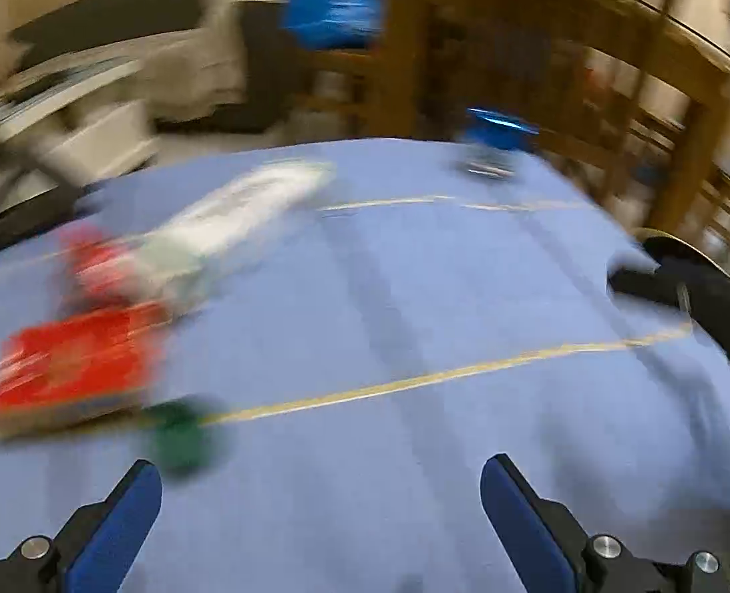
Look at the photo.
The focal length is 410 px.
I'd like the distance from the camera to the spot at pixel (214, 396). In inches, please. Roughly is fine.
Around 7in.
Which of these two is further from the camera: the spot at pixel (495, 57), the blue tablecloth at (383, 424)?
The spot at pixel (495, 57).
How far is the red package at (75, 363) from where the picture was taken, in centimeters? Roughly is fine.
Around 16cm.
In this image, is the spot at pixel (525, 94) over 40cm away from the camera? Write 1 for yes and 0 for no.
1
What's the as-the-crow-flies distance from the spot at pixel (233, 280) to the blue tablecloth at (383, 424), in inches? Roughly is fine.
Around 5in.
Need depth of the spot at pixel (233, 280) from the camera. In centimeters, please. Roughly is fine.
Around 23cm.
